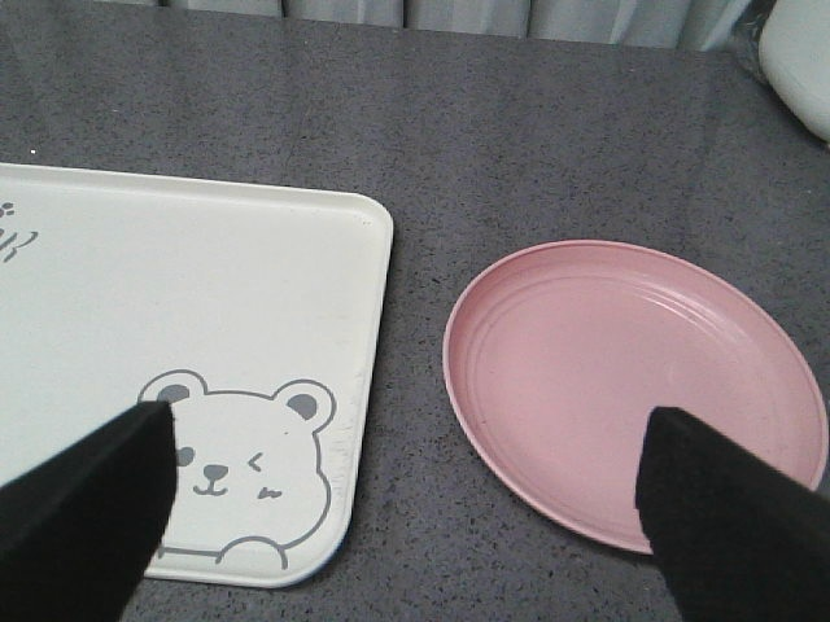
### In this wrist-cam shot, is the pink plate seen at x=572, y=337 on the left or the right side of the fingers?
right

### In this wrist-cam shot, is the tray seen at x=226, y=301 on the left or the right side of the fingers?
left

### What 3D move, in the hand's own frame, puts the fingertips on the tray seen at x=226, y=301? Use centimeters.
left 11.2 centimeters, down 7.6 centimeters, forward 26.7 centimeters

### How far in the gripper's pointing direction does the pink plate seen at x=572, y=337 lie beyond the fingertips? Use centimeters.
around 24.6 centimeters

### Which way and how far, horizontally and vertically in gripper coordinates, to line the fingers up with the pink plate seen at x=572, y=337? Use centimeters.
right 9.7 centimeters, down 9.2 centimeters

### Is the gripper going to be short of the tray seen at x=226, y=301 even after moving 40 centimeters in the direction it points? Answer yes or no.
no

